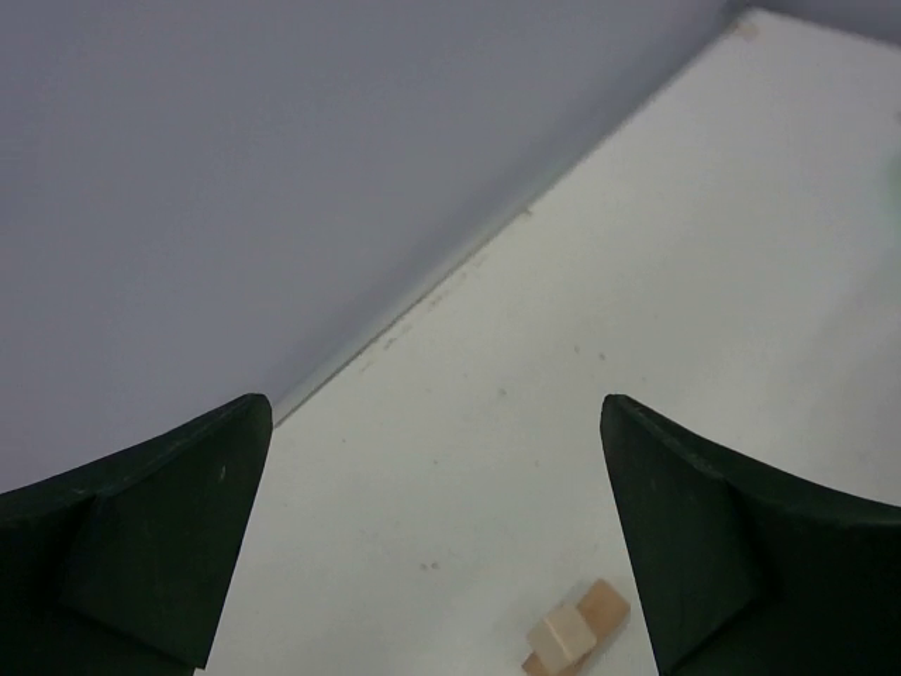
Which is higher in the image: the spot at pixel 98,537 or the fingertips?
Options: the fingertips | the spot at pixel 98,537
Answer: the fingertips
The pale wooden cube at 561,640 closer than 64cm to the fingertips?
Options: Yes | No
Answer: Yes
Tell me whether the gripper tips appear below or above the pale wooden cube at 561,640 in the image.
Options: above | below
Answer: above
